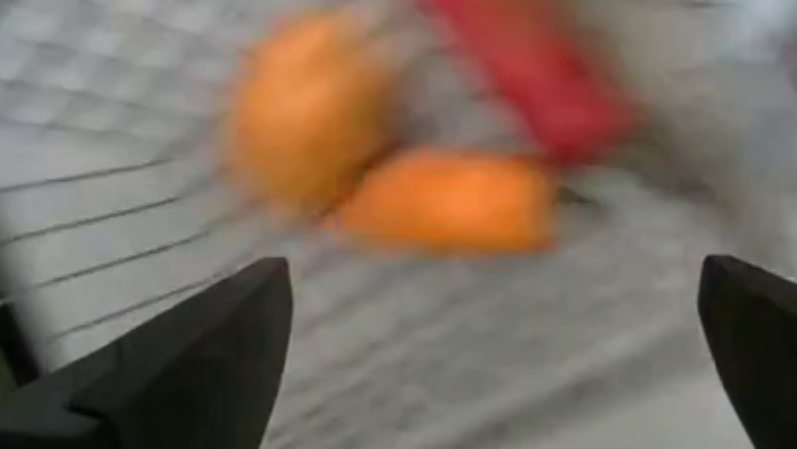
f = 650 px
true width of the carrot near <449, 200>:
4.3cm.
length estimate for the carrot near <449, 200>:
8.4cm.
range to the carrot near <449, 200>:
25.5cm.
